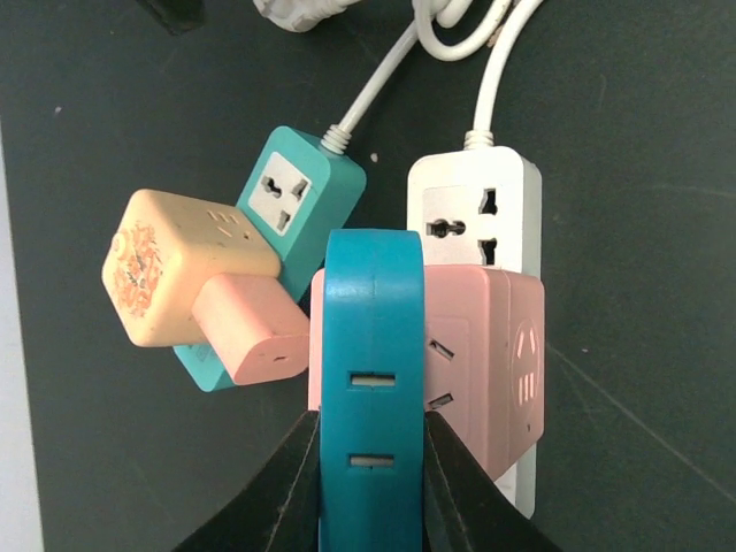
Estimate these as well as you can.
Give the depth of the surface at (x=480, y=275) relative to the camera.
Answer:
115 mm.
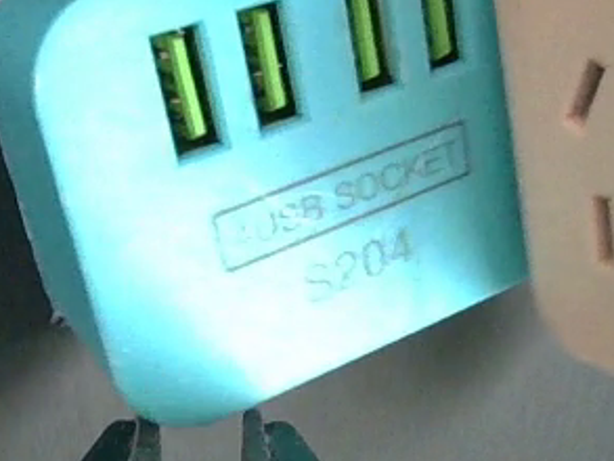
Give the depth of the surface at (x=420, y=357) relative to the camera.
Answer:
147 mm.
